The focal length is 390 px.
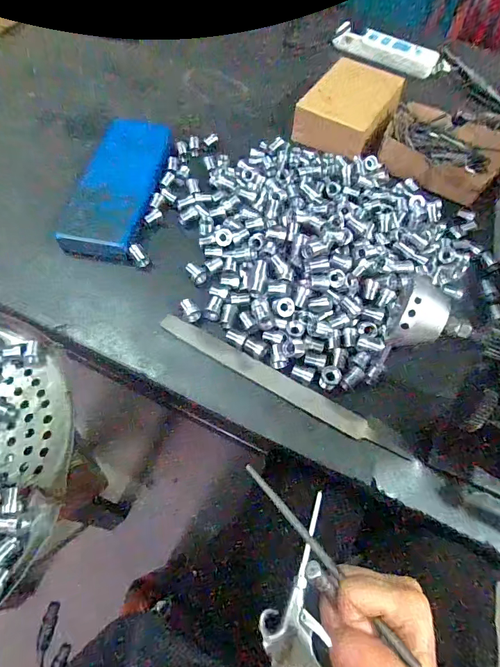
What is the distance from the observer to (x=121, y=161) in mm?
560

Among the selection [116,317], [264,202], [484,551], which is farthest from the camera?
[264,202]

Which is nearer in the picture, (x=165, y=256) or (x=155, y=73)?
(x=165, y=256)

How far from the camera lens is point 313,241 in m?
0.466

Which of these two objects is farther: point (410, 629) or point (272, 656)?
point (272, 656)

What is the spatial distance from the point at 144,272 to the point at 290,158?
0.956 ft

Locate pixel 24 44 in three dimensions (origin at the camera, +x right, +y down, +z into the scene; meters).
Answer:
(-0.396, -0.508, 0.690)

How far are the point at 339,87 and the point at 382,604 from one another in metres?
0.679

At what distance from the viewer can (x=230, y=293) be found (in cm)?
46.3

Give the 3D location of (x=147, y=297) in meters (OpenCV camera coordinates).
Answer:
(-0.124, -0.044, 0.474)

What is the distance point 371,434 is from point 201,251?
298 mm

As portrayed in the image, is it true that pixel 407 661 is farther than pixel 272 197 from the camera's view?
No

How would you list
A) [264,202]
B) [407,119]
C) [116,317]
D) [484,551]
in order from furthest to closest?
[407,119] > [264,202] > [116,317] > [484,551]

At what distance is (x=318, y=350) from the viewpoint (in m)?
0.436

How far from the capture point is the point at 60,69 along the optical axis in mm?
698

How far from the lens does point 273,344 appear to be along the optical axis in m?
0.438

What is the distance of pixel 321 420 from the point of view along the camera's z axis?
1.356 ft

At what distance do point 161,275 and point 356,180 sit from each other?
12.13 inches

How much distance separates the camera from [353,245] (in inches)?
19.35

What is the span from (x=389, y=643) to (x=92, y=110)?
0.846m

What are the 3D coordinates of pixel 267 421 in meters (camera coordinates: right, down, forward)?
(0.018, 0.093, 0.415)

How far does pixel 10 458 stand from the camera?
421 mm

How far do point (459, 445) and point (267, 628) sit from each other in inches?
10.26
